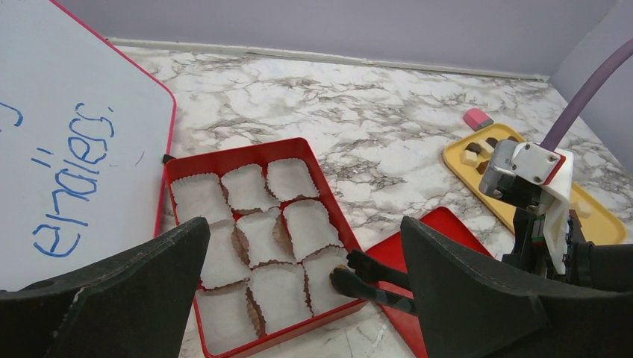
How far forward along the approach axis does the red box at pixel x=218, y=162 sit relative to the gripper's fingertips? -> 0.236 m
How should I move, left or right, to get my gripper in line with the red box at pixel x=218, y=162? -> Left
